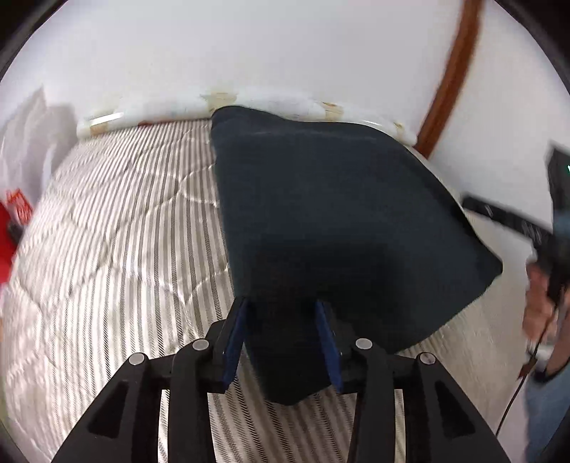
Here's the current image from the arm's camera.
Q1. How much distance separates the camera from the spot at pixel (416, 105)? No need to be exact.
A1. 51 cm.

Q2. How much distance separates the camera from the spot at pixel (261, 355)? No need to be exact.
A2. 12 cm.

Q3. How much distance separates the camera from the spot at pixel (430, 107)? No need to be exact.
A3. 51 cm.

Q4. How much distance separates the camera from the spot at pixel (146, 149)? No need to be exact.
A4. 28 cm.

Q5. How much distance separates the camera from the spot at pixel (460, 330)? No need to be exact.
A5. 19 cm.

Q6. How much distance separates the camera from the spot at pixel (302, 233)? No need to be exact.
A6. 15 cm.

